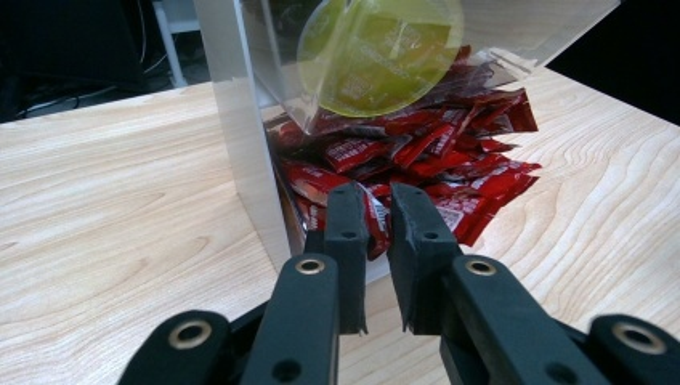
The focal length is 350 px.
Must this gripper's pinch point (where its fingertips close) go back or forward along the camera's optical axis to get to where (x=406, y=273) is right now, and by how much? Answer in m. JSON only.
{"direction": "back", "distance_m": 0.029}

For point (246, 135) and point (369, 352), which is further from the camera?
point (369, 352)

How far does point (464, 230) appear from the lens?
14.3 cm

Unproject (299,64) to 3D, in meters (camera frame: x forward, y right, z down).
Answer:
(0.093, -0.011, -0.034)

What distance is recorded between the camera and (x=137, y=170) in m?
0.302

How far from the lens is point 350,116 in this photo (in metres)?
0.126

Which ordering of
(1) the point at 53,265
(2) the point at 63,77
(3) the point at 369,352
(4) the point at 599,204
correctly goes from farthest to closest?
(2) the point at 63,77, (4) the point at 599,204, (1) the point at 53,265, (3) the point at 369,352

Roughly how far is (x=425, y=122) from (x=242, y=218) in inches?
6.83

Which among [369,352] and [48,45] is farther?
[48,45]

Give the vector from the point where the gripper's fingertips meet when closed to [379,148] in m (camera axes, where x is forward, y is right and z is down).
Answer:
(0.025, 0.006, -0.025)

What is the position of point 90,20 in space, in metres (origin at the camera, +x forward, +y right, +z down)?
(1.274, -0.921, -0.638)

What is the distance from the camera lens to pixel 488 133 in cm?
19.4

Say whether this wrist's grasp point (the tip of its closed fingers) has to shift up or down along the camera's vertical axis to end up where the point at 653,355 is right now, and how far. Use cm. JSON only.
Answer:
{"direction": "down", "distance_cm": 1.6}

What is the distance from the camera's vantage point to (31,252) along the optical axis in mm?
237

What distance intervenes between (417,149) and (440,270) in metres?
0.072

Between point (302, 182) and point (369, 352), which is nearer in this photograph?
point (302, 182)

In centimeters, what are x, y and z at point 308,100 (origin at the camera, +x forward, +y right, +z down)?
(9.7, -0.9, -2.6)

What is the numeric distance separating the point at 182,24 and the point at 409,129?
1687 mm

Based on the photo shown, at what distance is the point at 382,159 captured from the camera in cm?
14.7

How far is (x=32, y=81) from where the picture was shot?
4.893ft

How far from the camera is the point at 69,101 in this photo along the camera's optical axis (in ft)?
4.975

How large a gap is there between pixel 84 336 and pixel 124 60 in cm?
151.6

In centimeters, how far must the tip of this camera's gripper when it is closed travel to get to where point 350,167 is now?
3.3

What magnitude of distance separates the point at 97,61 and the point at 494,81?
1694 millimetres

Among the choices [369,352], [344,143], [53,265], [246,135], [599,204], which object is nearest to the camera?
[344,143]

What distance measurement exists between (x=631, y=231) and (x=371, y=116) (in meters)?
0.271

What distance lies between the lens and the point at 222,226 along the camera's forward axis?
0.262 m
